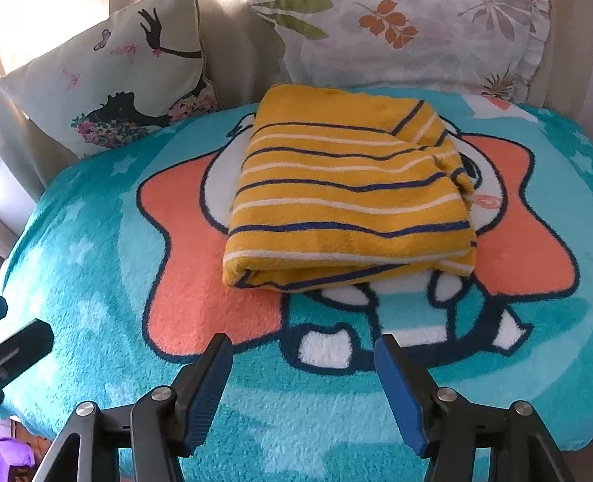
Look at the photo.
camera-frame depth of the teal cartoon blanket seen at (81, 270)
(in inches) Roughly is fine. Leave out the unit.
11
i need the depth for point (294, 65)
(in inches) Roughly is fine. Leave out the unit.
15
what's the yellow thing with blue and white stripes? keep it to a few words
a folded striped cloth
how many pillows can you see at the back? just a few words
two pillows
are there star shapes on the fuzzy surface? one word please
yes
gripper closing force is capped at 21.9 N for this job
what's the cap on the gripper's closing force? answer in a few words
21.9 N
